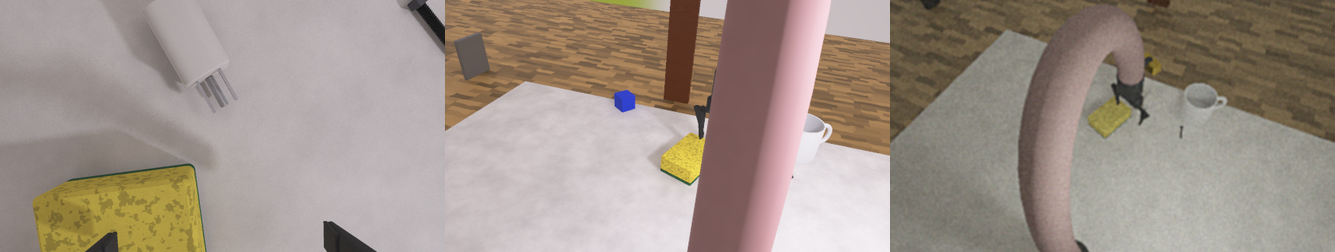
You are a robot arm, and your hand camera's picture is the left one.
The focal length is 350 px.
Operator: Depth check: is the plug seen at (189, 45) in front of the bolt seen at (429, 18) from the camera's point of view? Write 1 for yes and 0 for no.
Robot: 1
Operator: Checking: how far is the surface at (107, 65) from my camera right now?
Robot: 19.2 centimetres or so.
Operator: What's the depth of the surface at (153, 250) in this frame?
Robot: Its depth is about 15.9 centimetres.
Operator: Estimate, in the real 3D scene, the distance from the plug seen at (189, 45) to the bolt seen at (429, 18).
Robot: Straight line: 13.1 centimetres.
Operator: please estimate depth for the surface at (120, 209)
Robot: Depth: 15.8 centimetres.
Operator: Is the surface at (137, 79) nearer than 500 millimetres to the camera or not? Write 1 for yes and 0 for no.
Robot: 1
